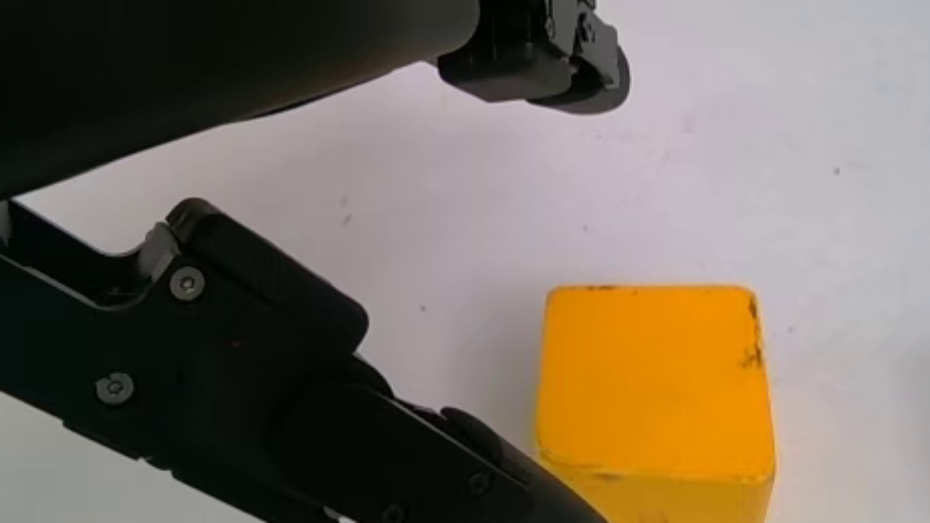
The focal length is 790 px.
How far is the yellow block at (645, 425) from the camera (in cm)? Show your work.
True size ≈ 4.3 cm
Edges: (537, 425), (771, 425)
Apparent size = 771 - 537 = 234 px
Depth = focal length · true size / apparent size = 790 · 4.3 / 234 = 14.5 cm
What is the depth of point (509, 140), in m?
0.262
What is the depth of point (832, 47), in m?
0.246
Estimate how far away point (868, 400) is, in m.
0.187
